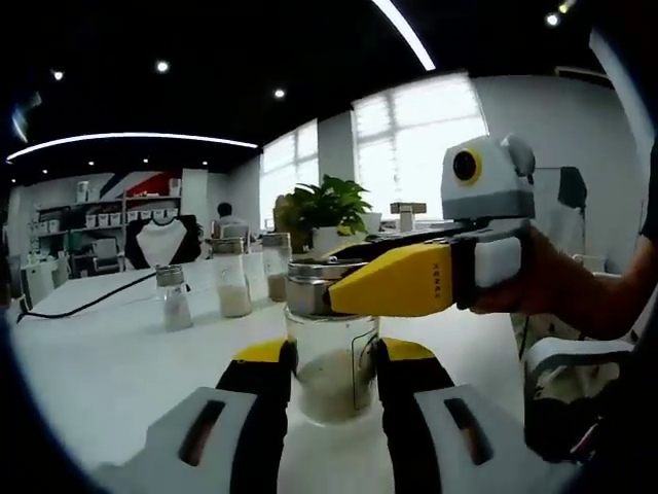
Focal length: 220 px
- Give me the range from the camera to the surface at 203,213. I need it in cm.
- I'd say 429.8 centimeters.
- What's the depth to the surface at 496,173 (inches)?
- I'd say 4.2 inches.
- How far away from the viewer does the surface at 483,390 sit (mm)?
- I'd estimate 111 millimeters.
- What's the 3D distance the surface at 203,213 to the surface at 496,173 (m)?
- They're about 5.309 meters apart.
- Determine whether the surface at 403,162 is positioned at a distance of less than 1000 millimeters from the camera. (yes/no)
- No.
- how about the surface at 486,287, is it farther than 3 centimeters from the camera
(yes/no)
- Yes.
